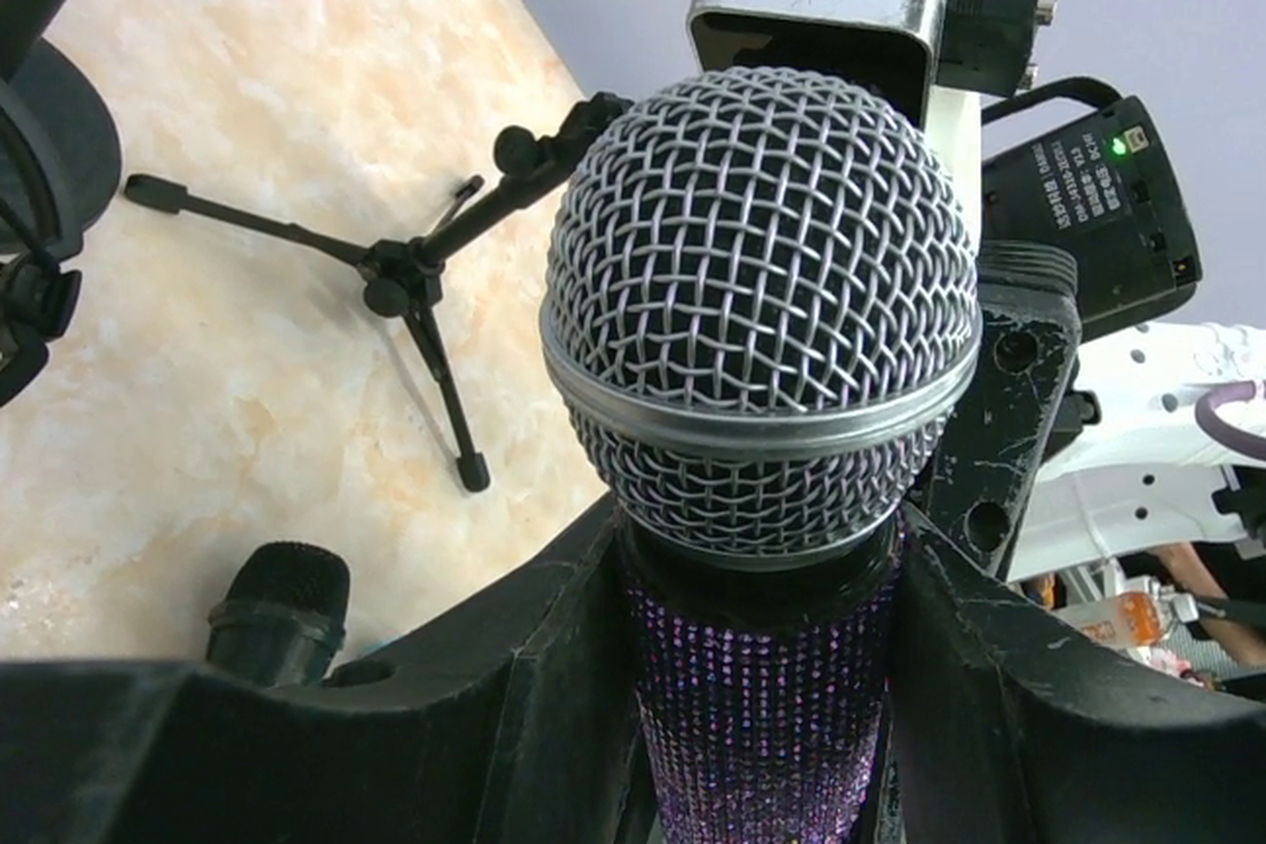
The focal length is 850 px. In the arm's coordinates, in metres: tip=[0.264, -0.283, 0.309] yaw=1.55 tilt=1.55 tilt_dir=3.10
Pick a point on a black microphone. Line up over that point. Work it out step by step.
Black microphone: at (278, 616)
Going straight down, the gripper lands at: (104, 787)
Error right in the image ≈ 0.019 m
Error up in the image ≈ 0.058 m
Image right, in the arm's axes = (cos(yaw), sin(yaw)) = (cos(1.55), sin(1.55)) = (0.021, 1.000)
Image up, in the arm's axes = (-sin(yaw), cos(yaw)) = (-1.000, 0.021)
Move = error right · image right + error up · image up = 0.019 · (0.021, 1.000) + 0.058 · (-1.000, 0.021) = (-0.058, 0.020) m
New position = tip + move = (0.264, -0.283) + (-0.058, 0.020) = (0.206, -0.263) m
Length of the move = √((-0.058)² + 0.020²) = 0.061 m
Lined up already (within 0.02 m)? 0.061 ≥ 0.02, so no
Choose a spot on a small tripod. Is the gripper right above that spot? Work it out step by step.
Small tripod: at (399, 264)
Going straight down, the gripper lands at: (104, 787)
Error right in the image ≈ 0.013 m
Error up in the image ≈ 0.251 m
Image right, in the arm's axes = (cos(yaw), sin(yaw)) = (cos(1.55), sin(1.55)) = (0.021, 1.000)
Image up, in the arm's axes = (-sin(yaw), cos(yaw)) = (-1.000, 0.021)
Move = error right · image right + error up · image up = 0.013 · (0.021, 1.000) + 0.251 · (-1.000, 0.021) = (-0.251, 0.018) m
New position = tip + move = (0.264, -0.283) + (-0.251, 0.018) = (0.013, -0.265) m
Length of the move = √((-0.251)² + 0.018²) = 0.252 m
Lined up (within 0.02 m)? 0.252 ≥ 0.02, so no
